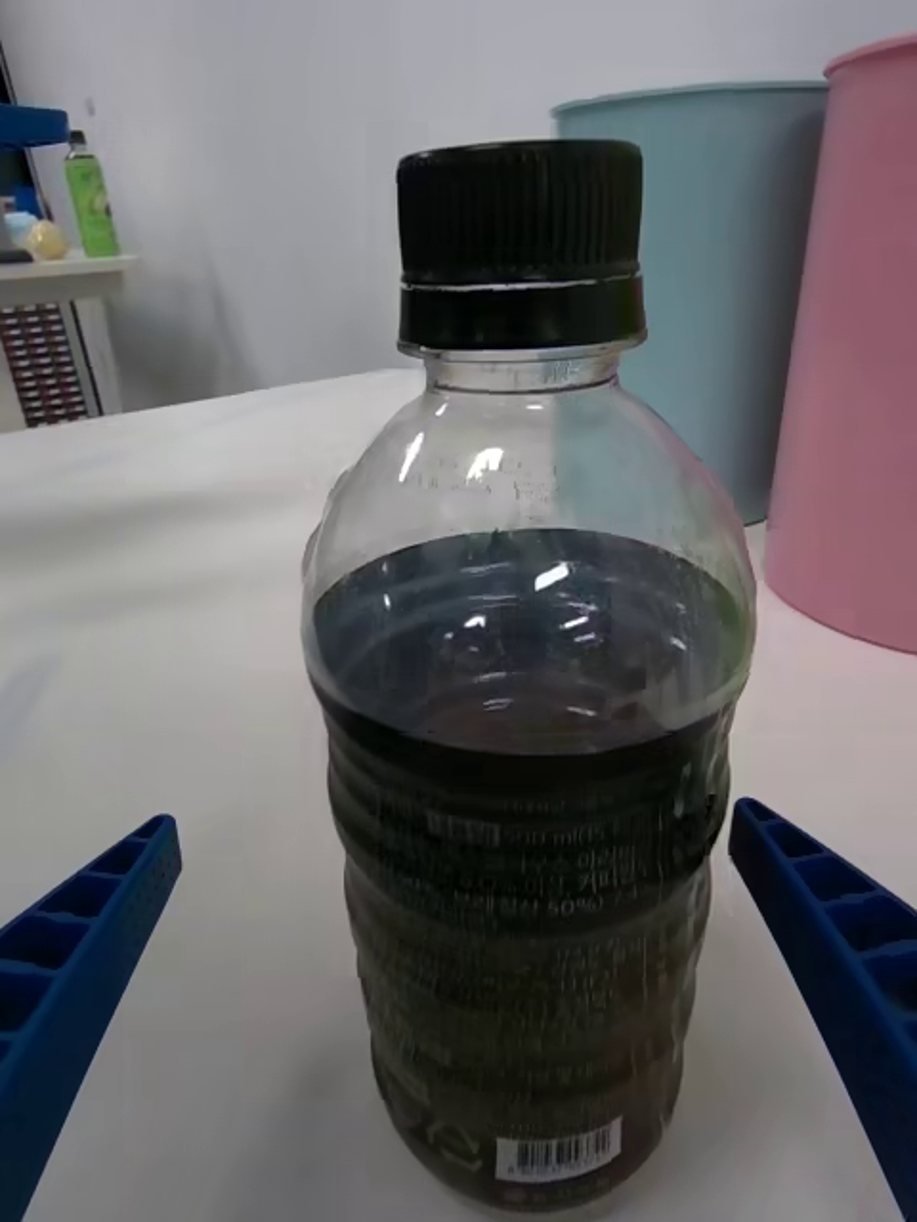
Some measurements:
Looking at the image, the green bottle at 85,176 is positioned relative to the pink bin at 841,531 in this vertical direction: up.
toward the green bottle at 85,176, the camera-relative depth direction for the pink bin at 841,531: farther
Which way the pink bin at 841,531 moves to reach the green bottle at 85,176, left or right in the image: left.
